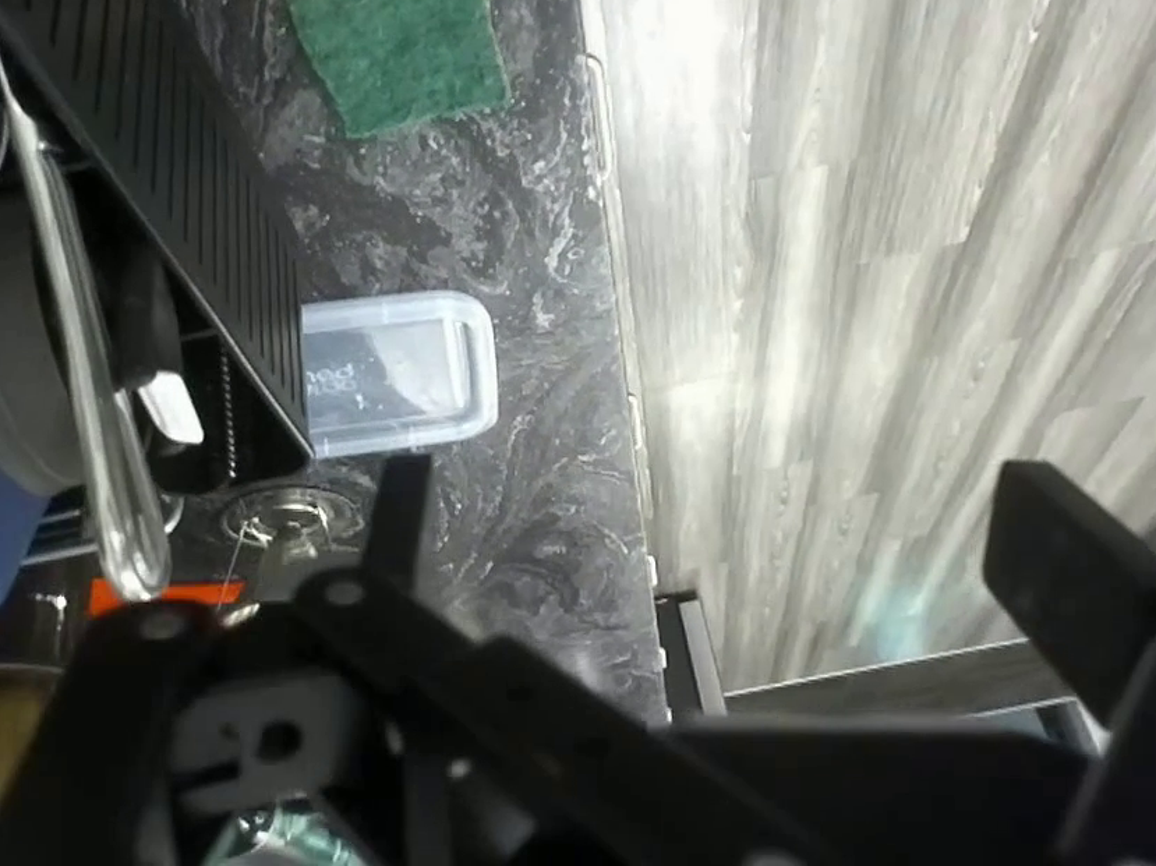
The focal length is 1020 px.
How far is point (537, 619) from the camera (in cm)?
103.9
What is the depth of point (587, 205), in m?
0.517
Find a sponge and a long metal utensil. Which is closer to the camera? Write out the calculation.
Sponge: at (403, 39), depth ~ 39.4 cm
Long metal utensil: at (84, 342), depth ~ 23.0 cm
Compare the depths: 23.0 < 39.4
Closer: long metal utensil
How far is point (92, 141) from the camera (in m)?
0.235
